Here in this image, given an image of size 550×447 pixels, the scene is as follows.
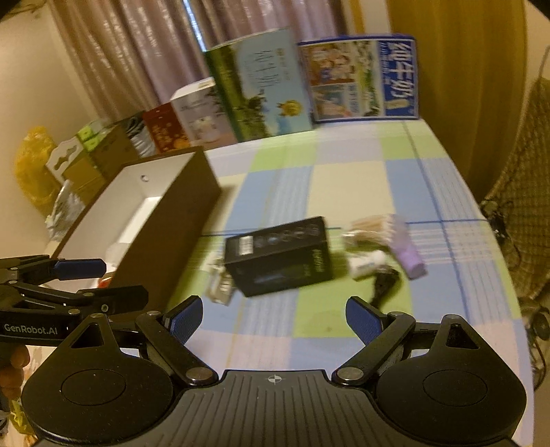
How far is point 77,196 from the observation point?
1.000 metres

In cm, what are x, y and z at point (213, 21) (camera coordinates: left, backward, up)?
(33.7, -101.9, 119.5)

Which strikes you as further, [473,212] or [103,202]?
[103,202]

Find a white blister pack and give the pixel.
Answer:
[218, 280]

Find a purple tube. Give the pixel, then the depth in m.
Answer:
(409, 258), 0.294 m

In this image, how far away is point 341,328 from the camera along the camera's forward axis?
0.289 m

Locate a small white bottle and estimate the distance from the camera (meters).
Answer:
(368,263), 0.312 meters

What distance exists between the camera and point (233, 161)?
0.605 metres

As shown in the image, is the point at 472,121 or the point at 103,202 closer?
the point at 103,202

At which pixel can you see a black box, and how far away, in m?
(280, 256), 0.296 m

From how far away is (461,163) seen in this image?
2.329 ft

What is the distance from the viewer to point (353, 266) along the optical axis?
314 millimetres

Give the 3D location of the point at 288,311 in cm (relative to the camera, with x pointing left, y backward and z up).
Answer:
(-1.8, -32.3, -9.5)

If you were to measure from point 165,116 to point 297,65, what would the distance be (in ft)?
1.255

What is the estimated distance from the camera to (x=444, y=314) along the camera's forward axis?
10.09 inches

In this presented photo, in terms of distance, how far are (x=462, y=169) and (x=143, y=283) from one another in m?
1.001

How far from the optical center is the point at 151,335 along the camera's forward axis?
2.89 inches

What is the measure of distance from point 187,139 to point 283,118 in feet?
0.949

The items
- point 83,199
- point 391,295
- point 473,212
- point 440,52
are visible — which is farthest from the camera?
point 83,199

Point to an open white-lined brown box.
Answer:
[179,220]

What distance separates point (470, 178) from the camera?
74.3 cm

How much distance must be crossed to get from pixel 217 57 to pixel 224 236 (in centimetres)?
40.9

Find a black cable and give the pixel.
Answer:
[383, 285]
